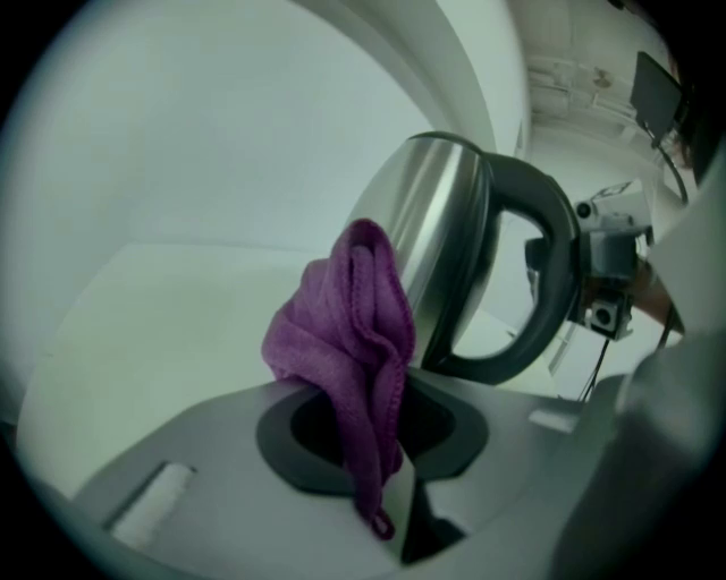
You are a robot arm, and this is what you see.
Input: Which one's nearer, the purple cloth at [353, 323] or the spot at pixel [506, 233]? Answer in a sentence.
Output: The purple cloth at [353, 323] is closer to the camera.
Input: Using depth, how far is the purple cloth at [353, 323] from the spot at pixel [389, 315]? Answer in a sentence.
Output: I'd say 2.1 centimeters.
Input: which is deeper the spot at pixel [307, 169] or the spot at pixel [211, 359]
Answer in a sentence.
Output: I think the spot at pixel [307, 169].
Input: Between the spot at pixel [208, 264] and the spot at pixel [361, 330], what's closest to the camera? Answer in a sentence.
Output: The spot at pixel [361, 330] is in front.
Input: Give me the range from the camera to the spot at pixel [389, 315]. Tell me briefly.
Output: Somewhere near 9.1 centimeters.
Input: Say the depth of the spot at pixel [219, 248]. Tell me briefly.
Output: Approximately 29.0 centimeters.
Input: How far apart are the spot at pixel [211, 359] and the spot at pixel [307, 169] in real space, point to point? Answer in a sentence.
Output: I get 39.5 centimeters.
